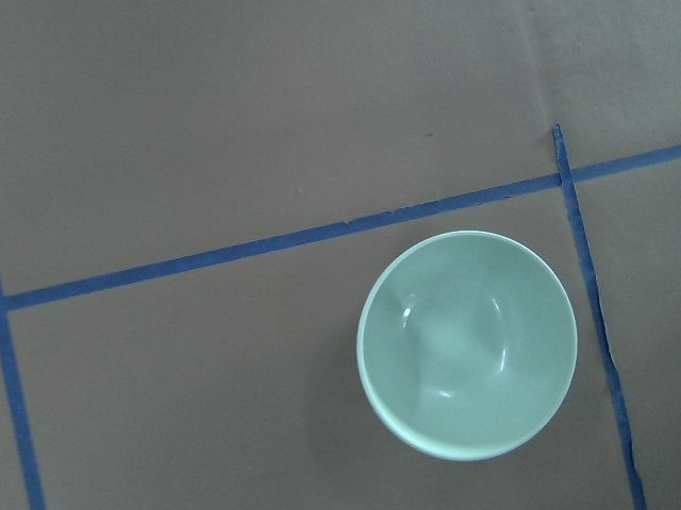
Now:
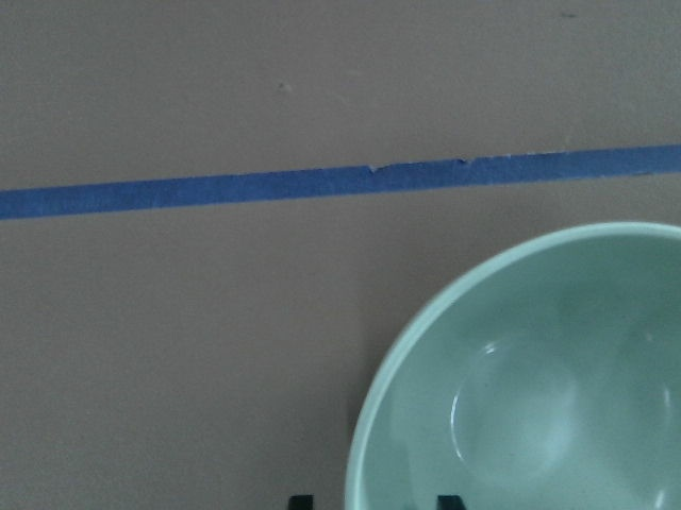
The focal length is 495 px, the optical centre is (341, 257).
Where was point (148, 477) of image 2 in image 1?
[185, 402]
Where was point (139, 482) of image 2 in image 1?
[179, 406]
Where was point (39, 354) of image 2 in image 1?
[113, 320]
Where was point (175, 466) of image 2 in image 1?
[203, 394]
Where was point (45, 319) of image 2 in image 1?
[116, 297]
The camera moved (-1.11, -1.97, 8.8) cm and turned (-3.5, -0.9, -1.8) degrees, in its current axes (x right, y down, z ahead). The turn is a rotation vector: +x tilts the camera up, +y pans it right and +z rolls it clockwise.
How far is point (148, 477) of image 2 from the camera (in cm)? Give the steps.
Same point in image 1: (185, 402)
Lens distortion: small
Corrected for the turn = (185, 402) rotated by (3.5, 0.9, 1.8) degrees = (192, 364)
Parallax in y = 364 - 477 = -113 px
Pixels from centre = 364 - 257 = 107 px
Depth = (focal length × move down - pixels from centre × move ahead) / parallax = (495 × (-1.97) - 107 × 8.8) / (-113) = (-975.15 - 941.6) / (-113) = -1916.75 / (-113) = 17.0 cm
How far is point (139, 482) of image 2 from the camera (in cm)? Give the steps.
Same point in image 1: (179, 406)
Lens distortion: small
Corrected for the turn = (179, 406) rotated by (3.5, 0.9, 1.8) degrees = (186, 368)
Parallax in y = 368 - 482 = -114 px
Pixels from centre = 368 - 257 = 111 px
Depth = (focal length × move down - pixels from centre × move ahead) / parallax = (495 × (-1.97) - 111 × 8.8) / (-114) = (-975.15 - 976.8) / (-114) = -1951.95 / (-114) = 17.1 cm
